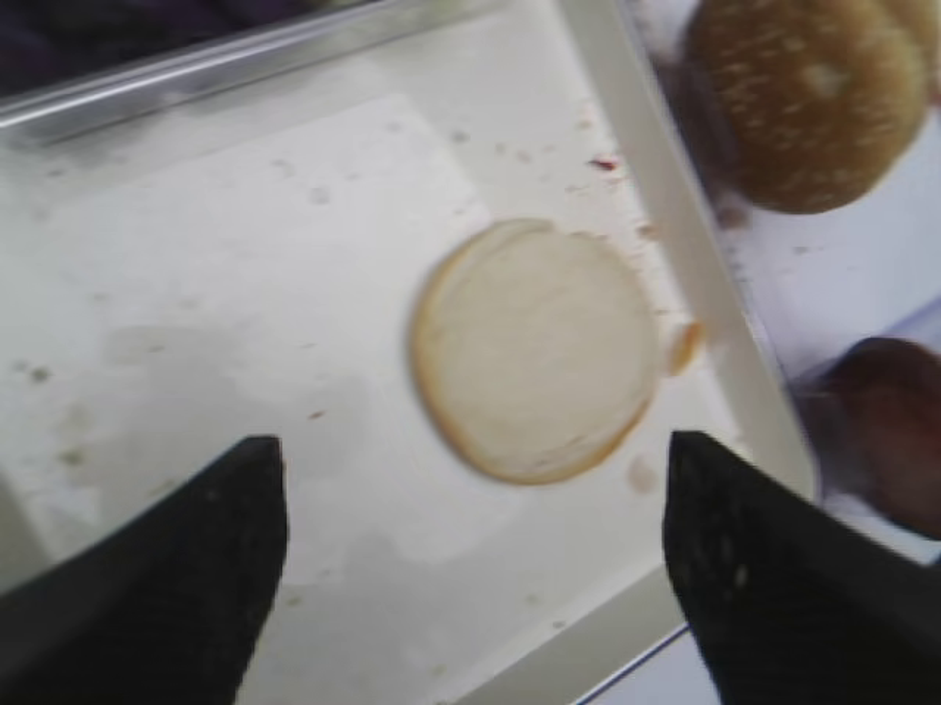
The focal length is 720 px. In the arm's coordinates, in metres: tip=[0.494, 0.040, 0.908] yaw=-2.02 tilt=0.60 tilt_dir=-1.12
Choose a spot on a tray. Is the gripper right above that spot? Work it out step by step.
Tray: at (216, 257)
Going straight down, the gripper lands at: (325, 434)
Gap right in the image ≈ -0.035 m
Gap up in the image ≈ 0.056 m
Image right, in the arm's axes = (cos(yaw), sin(yaw)) = (cos(-2.02), sin(-2.02)) = (-0.434, -0.901)
Image up, in the arm's axes = (-sin(yaw), cos(yaw)) = (0.901, -0.434)
Move = gap right × image right + gap up × image up = -0.035 × (-0.434, -0.901) + 0.056 × (0.901, -0.434) = (0.066, 0.007) m
Goal = tip + move = (0.494, 0.040) + (0.066, 0.007) = (0.560, 0.047) m
Distance to move = √(0.066² + 0.007²) = 0.066 m
Lined up (within 0.02 m)? 0.066 ≥ 0.02, so no
